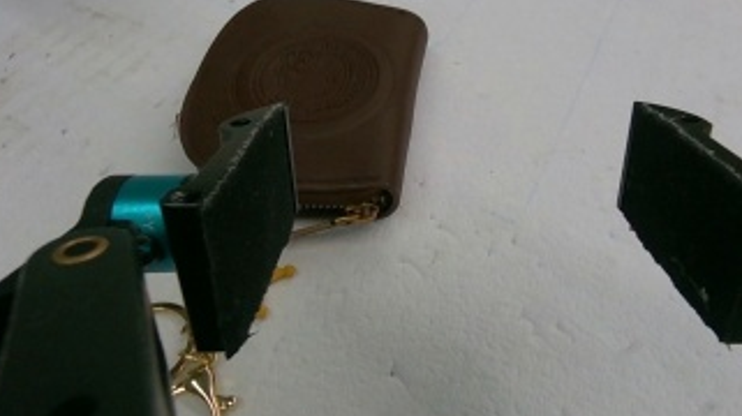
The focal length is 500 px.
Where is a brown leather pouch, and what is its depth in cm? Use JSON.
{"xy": [315, 52], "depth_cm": 20.1}
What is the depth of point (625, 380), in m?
0.154
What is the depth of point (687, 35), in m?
0.260
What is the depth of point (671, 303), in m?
0.170
